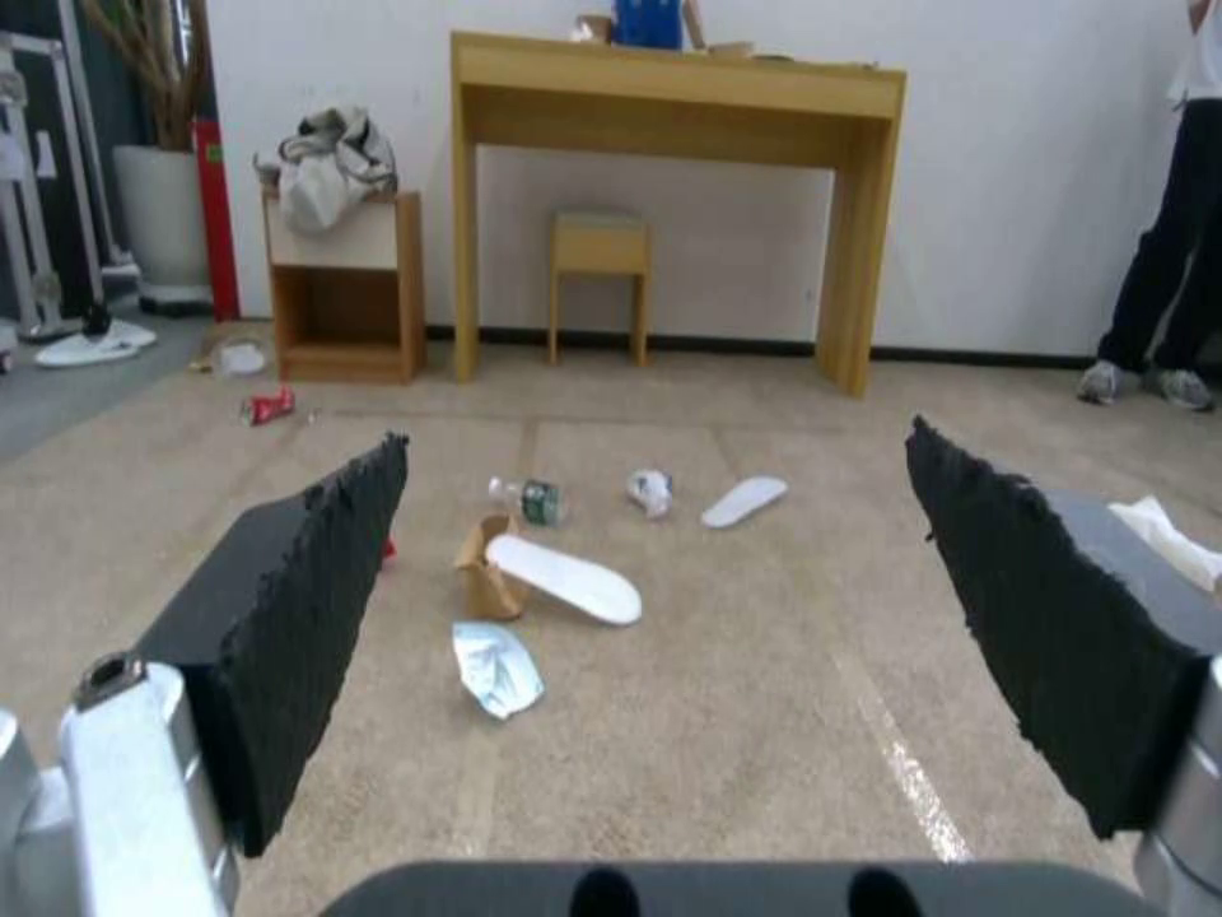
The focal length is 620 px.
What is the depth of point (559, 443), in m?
1.630
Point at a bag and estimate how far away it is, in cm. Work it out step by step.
Pixel: (337, 161)
Endpoints: (302, 123), (351, 206)
Apparent size = sqrt((351 - 302)^2 + (206 - 123)^2) = 96 px
Physical size ≈ 26.5 cm
Distance = focal length * physical size / apparent size = 620 * 26.5 / 96 = 171.1 cm
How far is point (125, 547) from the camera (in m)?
1.119
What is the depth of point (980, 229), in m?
2.447
